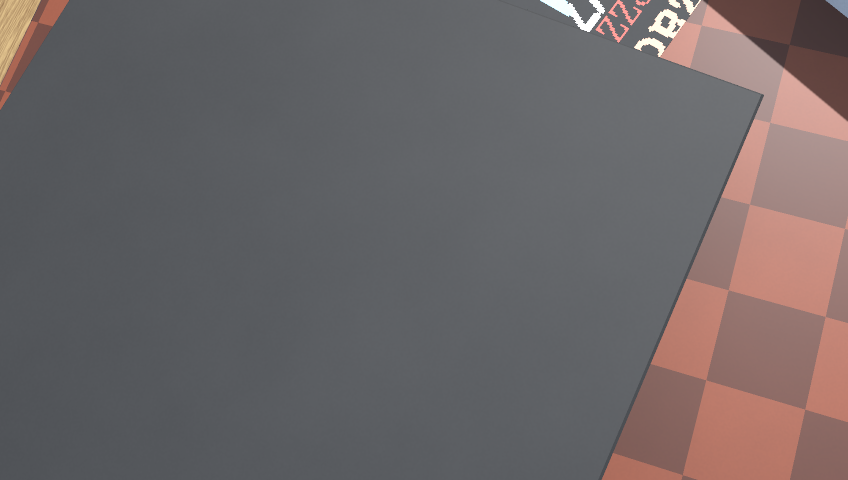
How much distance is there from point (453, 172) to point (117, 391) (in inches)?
4.29

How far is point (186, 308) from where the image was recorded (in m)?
0.255

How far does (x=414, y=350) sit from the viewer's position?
0.802 feet

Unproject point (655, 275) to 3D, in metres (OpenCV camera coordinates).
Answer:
(0.060, 0.009, 0.243)

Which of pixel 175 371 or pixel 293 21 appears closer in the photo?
pixel 175 371

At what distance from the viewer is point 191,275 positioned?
258mm

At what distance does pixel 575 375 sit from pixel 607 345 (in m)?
0.011

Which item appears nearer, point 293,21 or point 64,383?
point 64,383

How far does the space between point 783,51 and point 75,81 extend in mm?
226

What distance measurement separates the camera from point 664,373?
0.280 metres

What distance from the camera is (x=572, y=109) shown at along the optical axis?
0.259 meters

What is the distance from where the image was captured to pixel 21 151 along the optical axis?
27.6cm

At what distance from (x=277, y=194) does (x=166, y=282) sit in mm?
39

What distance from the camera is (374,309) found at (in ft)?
0.817

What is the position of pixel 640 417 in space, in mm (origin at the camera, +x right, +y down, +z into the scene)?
(65, 53, 277)

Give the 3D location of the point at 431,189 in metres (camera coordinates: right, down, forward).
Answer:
(0.002, -0.014, 0.257)

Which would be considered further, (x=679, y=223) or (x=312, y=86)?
(x=312, y=86)

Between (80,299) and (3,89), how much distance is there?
0.120 metres

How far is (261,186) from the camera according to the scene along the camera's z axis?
0.263 meters

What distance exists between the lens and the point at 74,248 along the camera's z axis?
0.869 feet

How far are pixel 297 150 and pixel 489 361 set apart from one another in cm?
8.2
